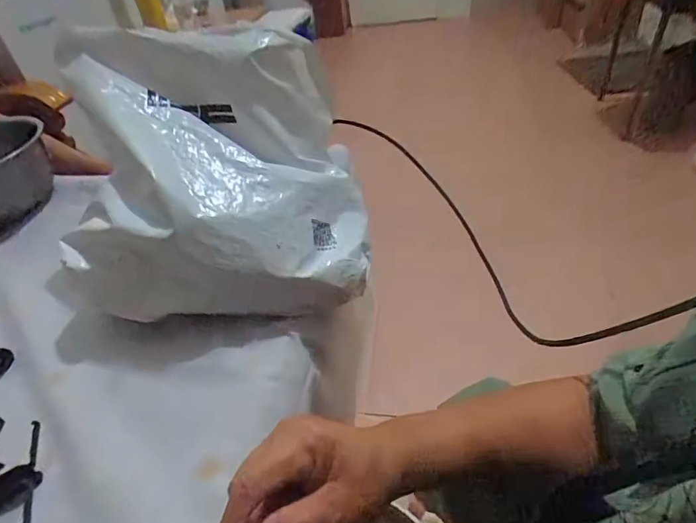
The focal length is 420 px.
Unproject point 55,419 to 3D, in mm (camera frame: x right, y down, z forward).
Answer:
(-234, 126, 336)

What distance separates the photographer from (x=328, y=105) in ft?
1.670

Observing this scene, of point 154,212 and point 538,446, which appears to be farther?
point 154,212

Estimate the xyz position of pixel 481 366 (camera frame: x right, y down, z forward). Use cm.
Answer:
(35.0, 27.4, 111.3)

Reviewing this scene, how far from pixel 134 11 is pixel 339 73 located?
74.90 inches

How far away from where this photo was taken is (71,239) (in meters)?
0.386

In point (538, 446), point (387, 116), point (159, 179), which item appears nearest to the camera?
point (538, 446)

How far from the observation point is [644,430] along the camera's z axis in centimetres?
24.5

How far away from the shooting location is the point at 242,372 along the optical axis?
35.9 cm

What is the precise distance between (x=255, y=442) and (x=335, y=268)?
162 mm

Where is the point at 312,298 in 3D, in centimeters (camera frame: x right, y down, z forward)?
(-3.3, 3.5, 39.3)

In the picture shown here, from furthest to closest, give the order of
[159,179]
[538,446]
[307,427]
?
[159,179], [538,446], [307,427]

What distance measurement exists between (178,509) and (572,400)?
0.968 feet

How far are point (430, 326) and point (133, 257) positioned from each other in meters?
0.792

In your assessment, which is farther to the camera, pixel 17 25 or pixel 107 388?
pixel 17 25

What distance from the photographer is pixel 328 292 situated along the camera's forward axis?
397 mm

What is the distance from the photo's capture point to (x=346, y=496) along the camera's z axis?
0.766ft

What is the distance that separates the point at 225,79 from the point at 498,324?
2.849ft

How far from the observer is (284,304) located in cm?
39.0

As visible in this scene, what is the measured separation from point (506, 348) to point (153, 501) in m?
0.970

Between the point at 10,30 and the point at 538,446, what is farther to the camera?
the point at 10,30

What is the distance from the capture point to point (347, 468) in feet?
0.783

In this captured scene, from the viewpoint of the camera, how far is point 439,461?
280mm
